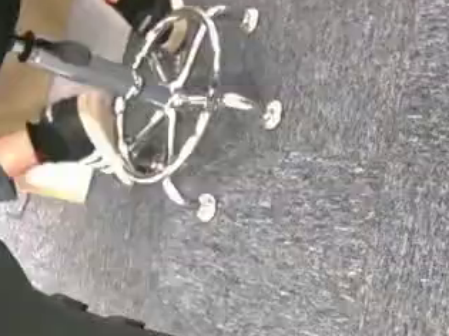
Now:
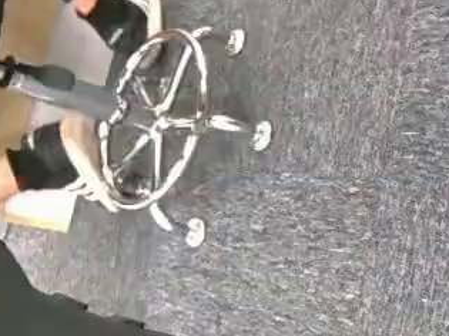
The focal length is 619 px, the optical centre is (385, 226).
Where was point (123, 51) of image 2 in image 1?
[139, 29]
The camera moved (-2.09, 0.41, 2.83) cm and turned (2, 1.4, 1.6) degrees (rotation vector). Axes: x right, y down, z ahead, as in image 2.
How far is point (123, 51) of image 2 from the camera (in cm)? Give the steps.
In image 1: (139, 29)
Lens distortion: small
Corrected for the turn = (139, 29) rotated by (-2, -1.4, -1.6) degrees = (119, 58)
Shift in y = 58 - 51 = 7 px, too small to triangulate
Depth ≈ 154.4 cm
